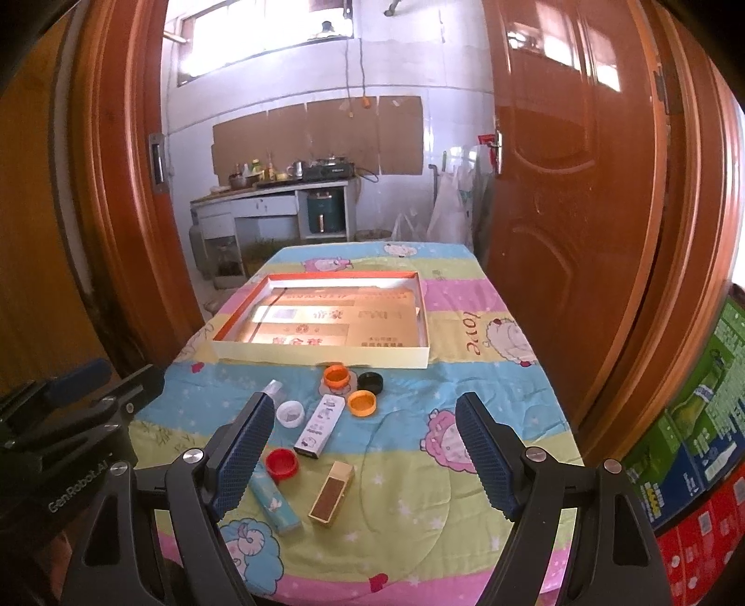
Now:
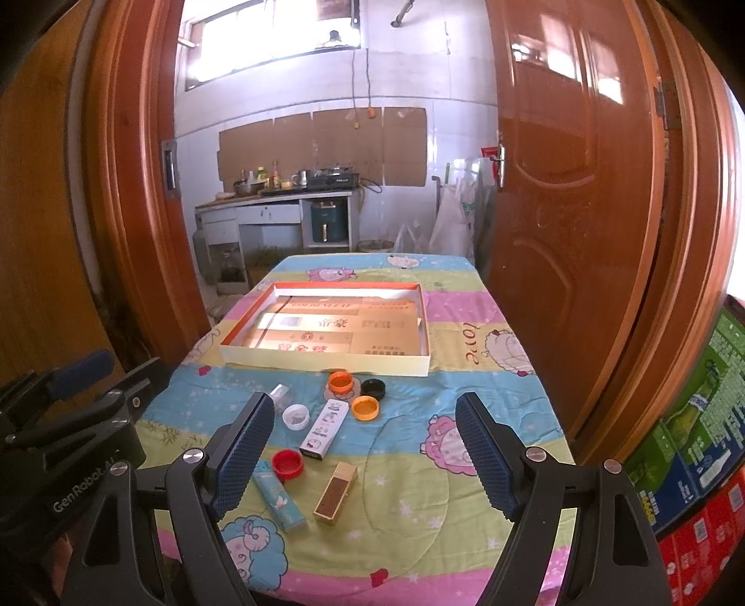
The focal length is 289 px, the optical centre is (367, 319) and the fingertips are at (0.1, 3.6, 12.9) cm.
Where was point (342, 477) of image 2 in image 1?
[338, 477]
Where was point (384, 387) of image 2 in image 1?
[382, 380]
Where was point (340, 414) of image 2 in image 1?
[335, 410]
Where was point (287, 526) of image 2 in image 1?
[281, 529]
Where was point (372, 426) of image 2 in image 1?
[369, 422]
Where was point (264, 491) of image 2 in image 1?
[257, 493]
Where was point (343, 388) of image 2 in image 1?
[339, 382]
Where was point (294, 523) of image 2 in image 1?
[289, 526]
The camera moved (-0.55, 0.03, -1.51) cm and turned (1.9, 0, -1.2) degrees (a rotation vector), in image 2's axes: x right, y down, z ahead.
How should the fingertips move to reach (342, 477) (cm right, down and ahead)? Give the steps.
Same point in image 1: (338, 477)
Lens distortion: large, but it mostly cancels out here
Corrected for the turn = (338, 477) rotated by (-1.9, 0, 1.2) degrees = (334, 489)
Disparity in y = 489 − 477 = 12 px
Pixels from centre = 489 − 319 = 170 px
Depth = (focal length × move down − pixels from centre × move ahead) ÷ disparity = (289 × 0.03 − 170 × (-1.51)) ÷ 12 = (8.67 − (-256.7)) ÷ 12 = 265.37 ÷ 12 = 22.1 cm
Right of the camera ≈ -2.2 cm
Down from the camera ≈ 13.6 cm
Offset = (right, down, depth) − fingertips = (-2.2, 13.6, 22.1) − (0.1, 3.6, 12.9) = (-2.3, 10.0, 9.2) cm
Between the fingers? no
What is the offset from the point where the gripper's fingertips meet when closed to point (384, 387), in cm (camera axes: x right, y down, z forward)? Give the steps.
Same point in image 1: (382, 380)
Lens distortion: small
Corrected for the turn = (382, 380) rotated by (-1.9, 0, 1.2) degrees = (381, 390)
Disparity in x = 381 − 384 = -3 px, too small to triangulate
Depth by eye ≈ 33.9 cm
Right of the camera ≈ 2.1 cm
Down from the camera ≈ 8.1 cm
Offset = (right, down, depth) − fingertips = (2.1, 8.1, 33.9) − (0.1, 3.6, 12.9) = (2.0, 4.5, 21.0) cm
Between the fingers? no
